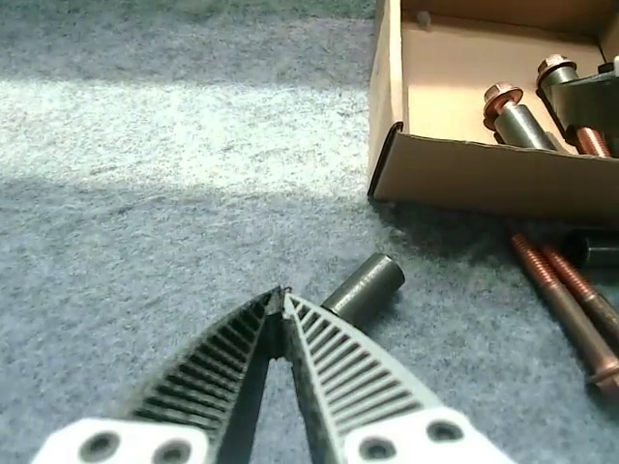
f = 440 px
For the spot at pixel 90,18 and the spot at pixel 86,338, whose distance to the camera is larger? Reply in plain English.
The spot at pixel 90,18 is further away.
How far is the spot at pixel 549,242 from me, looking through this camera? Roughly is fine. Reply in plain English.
That's 21 cm.
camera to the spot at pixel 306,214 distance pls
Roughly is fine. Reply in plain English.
Roughly 21 cm.
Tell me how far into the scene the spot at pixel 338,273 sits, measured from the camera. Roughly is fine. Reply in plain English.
Approximately 19 cm.
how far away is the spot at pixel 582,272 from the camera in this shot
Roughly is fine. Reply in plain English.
20 cm from the camera.
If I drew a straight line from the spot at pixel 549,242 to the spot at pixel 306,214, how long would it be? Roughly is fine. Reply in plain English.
approx 12 cm
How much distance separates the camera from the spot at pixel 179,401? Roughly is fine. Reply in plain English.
Close to 8 cm.
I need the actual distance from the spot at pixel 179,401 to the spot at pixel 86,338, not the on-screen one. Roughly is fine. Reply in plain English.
Roughly 11 cm.
